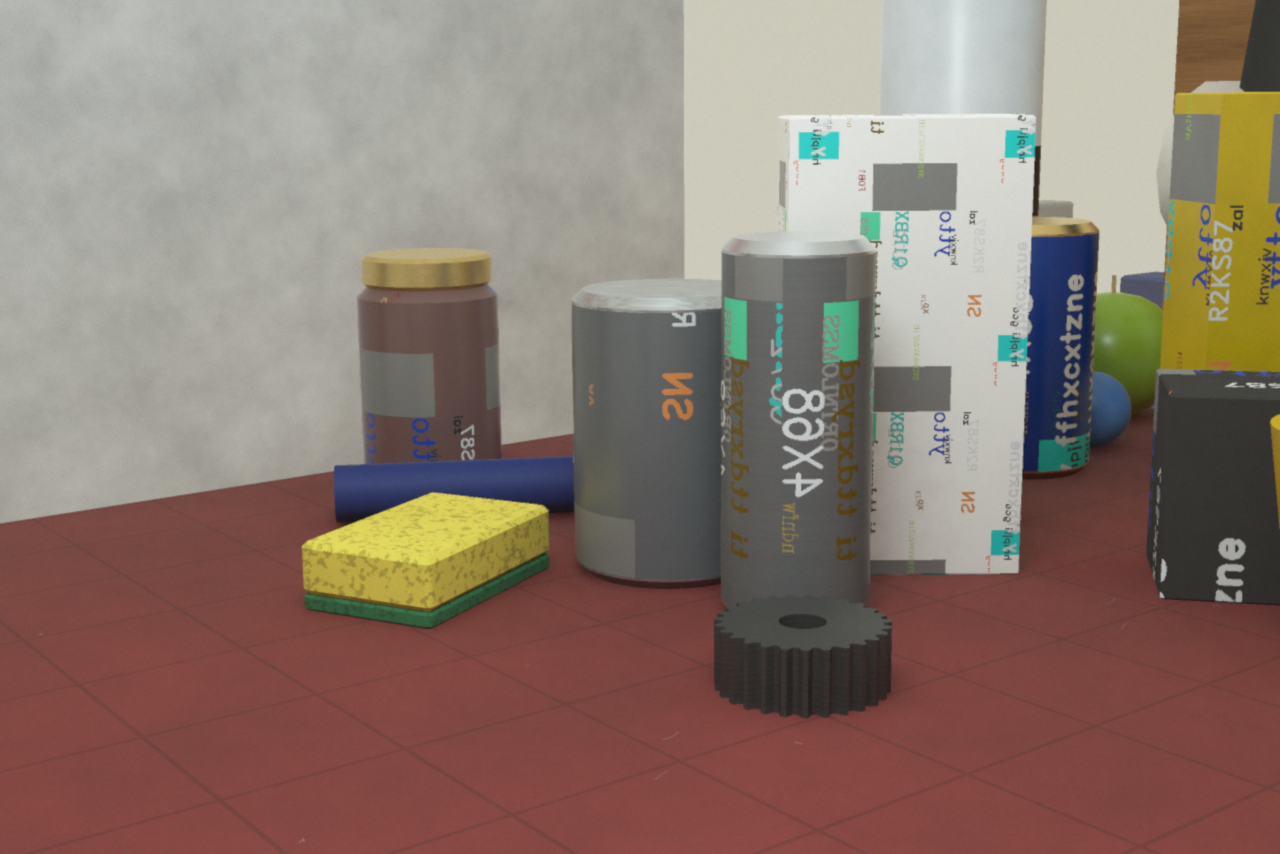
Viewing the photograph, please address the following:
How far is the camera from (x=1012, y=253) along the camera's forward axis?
0.600 metres

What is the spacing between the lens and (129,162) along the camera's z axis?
3.351 ft

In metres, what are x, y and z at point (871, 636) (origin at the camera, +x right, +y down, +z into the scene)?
(0.070, 0.063, 0.489)

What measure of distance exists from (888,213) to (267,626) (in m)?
0.269

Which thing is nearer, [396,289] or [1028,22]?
[396,289]

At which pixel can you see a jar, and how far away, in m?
(429, 356), 0.754 m

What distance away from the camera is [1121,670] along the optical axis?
1.704 feet

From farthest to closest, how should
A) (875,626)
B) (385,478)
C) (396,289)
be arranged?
1. (396,289)
2. (385,478)
3. (875,626)

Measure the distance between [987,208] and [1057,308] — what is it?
0.179 metres

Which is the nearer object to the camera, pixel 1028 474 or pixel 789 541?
pixel 789 541

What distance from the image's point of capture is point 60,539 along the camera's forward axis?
687mm

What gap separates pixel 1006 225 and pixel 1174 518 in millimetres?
123

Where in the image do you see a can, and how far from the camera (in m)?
(797, 415), 0.543 m

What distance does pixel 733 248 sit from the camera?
0.548 metres

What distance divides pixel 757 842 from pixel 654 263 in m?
0.918

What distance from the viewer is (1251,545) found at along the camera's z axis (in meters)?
0.581

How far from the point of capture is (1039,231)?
754mm

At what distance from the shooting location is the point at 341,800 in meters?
0.427

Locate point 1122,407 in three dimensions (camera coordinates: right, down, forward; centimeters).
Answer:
(24.8, -1.0, 83.3)
